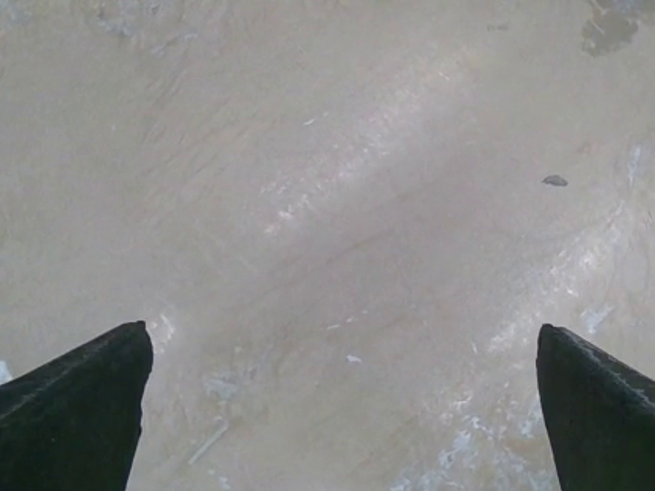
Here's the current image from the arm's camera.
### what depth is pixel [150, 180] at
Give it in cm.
about 33.7 cm

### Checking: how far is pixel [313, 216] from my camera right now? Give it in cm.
about 34.4 cm

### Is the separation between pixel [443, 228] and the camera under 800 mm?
yes

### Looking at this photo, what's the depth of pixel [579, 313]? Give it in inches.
about 14.0 in

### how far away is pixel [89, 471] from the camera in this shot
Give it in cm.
about 11.9 cm

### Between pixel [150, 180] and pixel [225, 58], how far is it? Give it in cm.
about 7.3 cm

